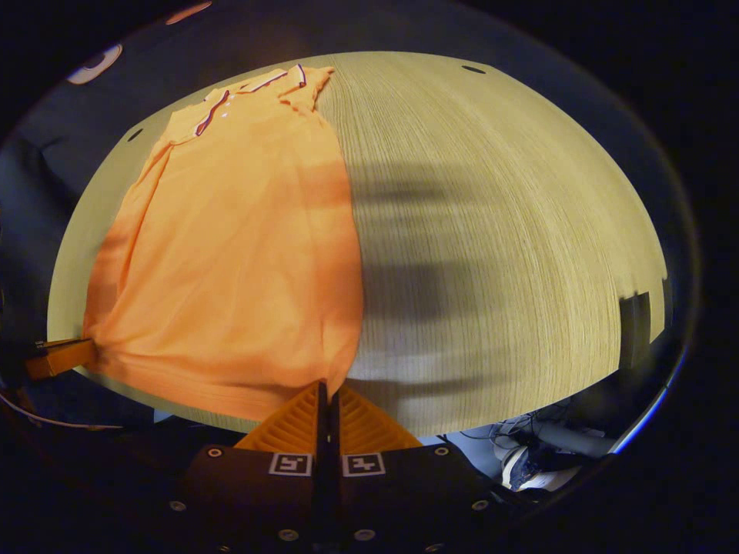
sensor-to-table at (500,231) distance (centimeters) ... 16.5
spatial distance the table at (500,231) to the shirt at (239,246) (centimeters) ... 19.4
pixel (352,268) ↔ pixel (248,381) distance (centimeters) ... 10.9
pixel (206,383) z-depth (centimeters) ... 13.1
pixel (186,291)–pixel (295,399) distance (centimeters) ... 12.4
